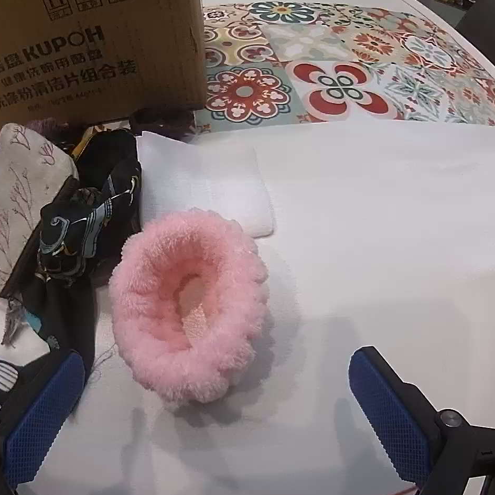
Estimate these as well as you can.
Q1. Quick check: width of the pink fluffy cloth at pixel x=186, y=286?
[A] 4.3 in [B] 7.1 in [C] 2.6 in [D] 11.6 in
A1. C

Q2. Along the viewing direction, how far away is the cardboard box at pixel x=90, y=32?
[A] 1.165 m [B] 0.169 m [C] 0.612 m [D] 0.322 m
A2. B

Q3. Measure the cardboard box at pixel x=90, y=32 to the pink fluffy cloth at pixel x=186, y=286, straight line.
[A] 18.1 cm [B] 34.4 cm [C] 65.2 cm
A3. A

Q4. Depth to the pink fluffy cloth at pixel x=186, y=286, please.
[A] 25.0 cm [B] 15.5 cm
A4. B

